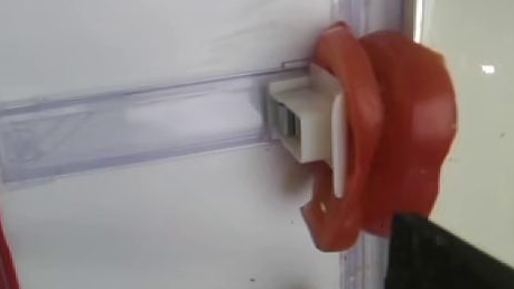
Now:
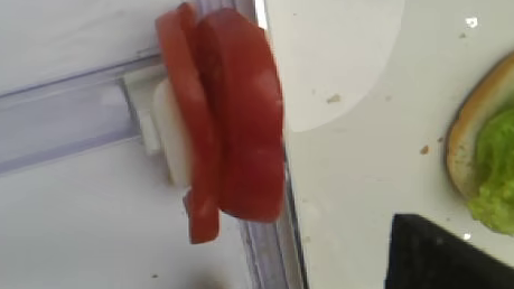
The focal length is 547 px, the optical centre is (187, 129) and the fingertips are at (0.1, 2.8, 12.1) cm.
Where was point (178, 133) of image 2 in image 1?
[343, 144]
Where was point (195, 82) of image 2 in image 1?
[375, 97]
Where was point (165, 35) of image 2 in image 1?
[342, 50]
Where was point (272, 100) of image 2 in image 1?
[445, 123]
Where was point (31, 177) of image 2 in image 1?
[160, 171]
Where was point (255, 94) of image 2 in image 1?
[428, 116]
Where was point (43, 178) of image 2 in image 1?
[170, 173]
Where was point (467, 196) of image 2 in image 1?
out of view
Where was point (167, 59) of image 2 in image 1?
[344, 72]
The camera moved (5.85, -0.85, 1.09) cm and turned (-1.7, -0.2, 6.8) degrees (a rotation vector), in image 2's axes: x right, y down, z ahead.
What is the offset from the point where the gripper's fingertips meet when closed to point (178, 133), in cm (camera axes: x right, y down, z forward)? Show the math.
Same point in image 1: (343, 144)
Lens distortion: small
Without the rotation = (343, 144) rotated by (1.7, 0.2, -6.8) degrees = (345, 109)
Parallax in x = 345 - 178 = 167 px
Pixels from centre = 345 - 187 = 158 px
Depth = (focal length × move right - pixels from centre × move ahead) / parallax = (547 × 5.85 - 158 × 1.09) / 167 = (3199.95 - 172.22) / 167 = 3027.73 / 167 = 18.1 cm
Right of the camera = (x - centre x) × depth / focal length = (178 - 187) × 18.1 / 547 = -0.3 cm
Down from the camera = (y - centre y) × depth / focal length = (133 - 129) × 18.1 / 547 = 0.1 cm
Offset = (right, down, depth) - fingertips = (-0.3, 0.1, 18.1) - (0.1, 2.8, 12.1) = (-0.4, -2.7, 6.0) cm
Between the fingers? no
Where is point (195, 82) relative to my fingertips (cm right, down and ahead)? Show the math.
Same point in image 1: (375, 97)
Lens distortion: small
Without the rotation = (375, 97) rotated by (1.7, 0.2, -6.8) degrees = (372, 58)
Parallax in x = 372 - 195 = 177 px
Pixels from centre = 372 - 187 = 185 px
Depth = (focal length × move right - pixels from centre × move ahead) / parallax = (547 × 5.85 - 185 × 1.09) / 177 = (3199.95 - 201.65) / 177 = 2998.3 / 177 = 16.9 cm
Right of the camera = (x - centre x) × depth / focal length = (195 - 187) × 16.9 / 547 = 0.2 cm
Down from the camera = (y - centre y) × depth / focal length = (82 - 129) × 16.9 / 547 = -1.5 cm
Offset = (right, down, depth) - fingertips = (0.2, -1.5, 16.9) - (0.1, 2.8, 12.1) = (0.1, -4.3, 4.8) cm
Between the fingers? no
